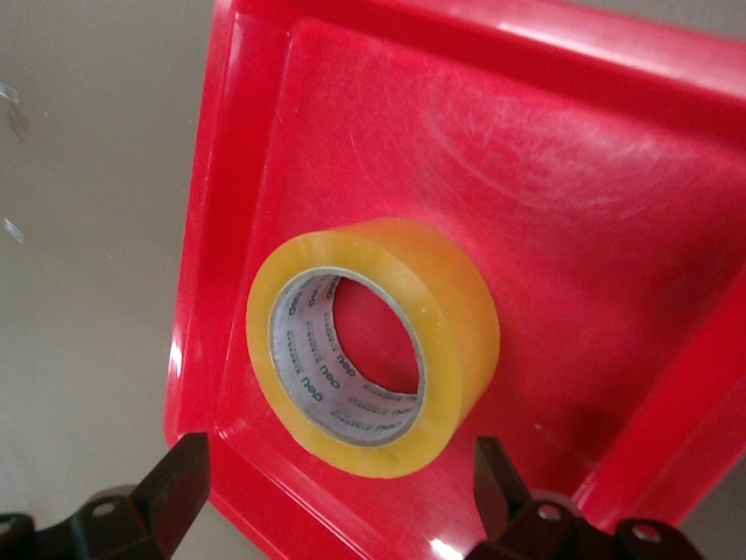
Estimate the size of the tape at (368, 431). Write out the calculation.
Actual size: about 10.6 cm
Edges: (350, 226), (402, 475)
Apparent size = sqrt((402 - 350)^2 + (475 - 226)^2) = 254 px
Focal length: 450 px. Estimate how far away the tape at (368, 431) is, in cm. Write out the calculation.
Depth = focal length * actual size / apparent size = 450 * 10.6 / 254 = 18.8 cm
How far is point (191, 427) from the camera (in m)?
0.325
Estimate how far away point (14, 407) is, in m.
0.551
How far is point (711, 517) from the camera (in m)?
0.179
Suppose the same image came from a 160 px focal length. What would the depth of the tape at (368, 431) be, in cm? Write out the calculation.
Depth = focal length * actual size / apparent size = 160 * 10.6 / 254 = 6.7 cm
